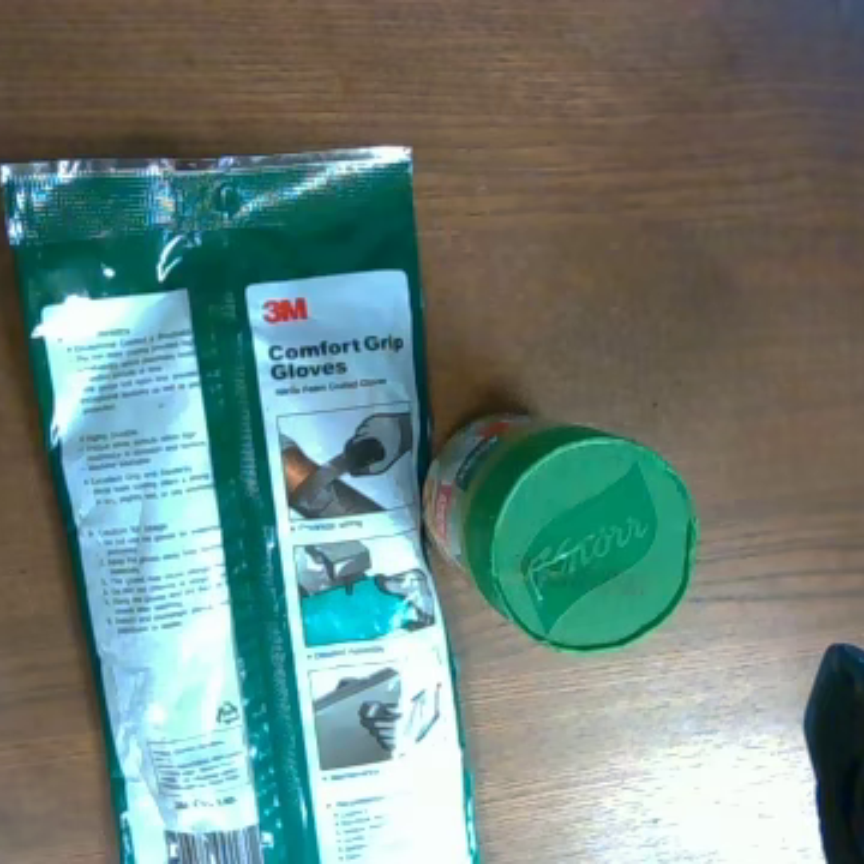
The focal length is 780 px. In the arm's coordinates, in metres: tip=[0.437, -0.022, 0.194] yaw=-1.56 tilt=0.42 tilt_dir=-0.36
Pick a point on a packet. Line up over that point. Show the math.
Packet: at (217, 272)
Where the gripper would land: (287, 491)
Error right in the image ≈ -0.025 m
Error up in the image ≈ 0.077 m
Image right, in the arm's axes = (cos(yaw), sin(yaw)) = (cos(-1.56), sin(-1.56)) = (0.011, -1.000)
Image up, in the arm's axes = (-sin(yaw), cos(yaw)) = (1.000, 0.011)
Move = error right · image right + error up · image up = -0.025 · (0.011, -1.000) + 0.077 · (1.000, 0.011) = (0.077, 0.026) m
Target = tip + move = (0.437, -0.022) + (0.077, 0.026) = (0.514, 0.004) m
Distance to move = √(0.077² + 0.026²) = 0.081 m
Lined up already (within 0.02 m)? 0.081 ≥ 0.02, so no
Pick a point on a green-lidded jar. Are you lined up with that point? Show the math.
Green-lidded jar: at (558, 507)
Where the gripper would land: (287, 491)
Error right in the image ≈ 0.073 m
Error up in the image ≈ 0.004 m
Image right, in the arm's axes = (cos(yaw), sin(yaw)) = (cos(-1.56), sin(-1.56)) = (0.011, -1.000)
Image up, in the arm's axes = (-sin(yaw), cos(yaw)) = (1.000, 0.011)
Move = error right · image right + error up · image up = 0.073 · (0.011, -1.000) + 0.004 · (1.000, 0.011) = (0.005, -0.073) m
Target = tip + move = (0.437, -0.022) + (0.005, -0.073) = (0.442, -0.095) m
Distance to move = √(0.005² + (-0.073)²) = 0.073 m
Lined up (within 0.02 m)? 0.073 ≥ 0.02, so no
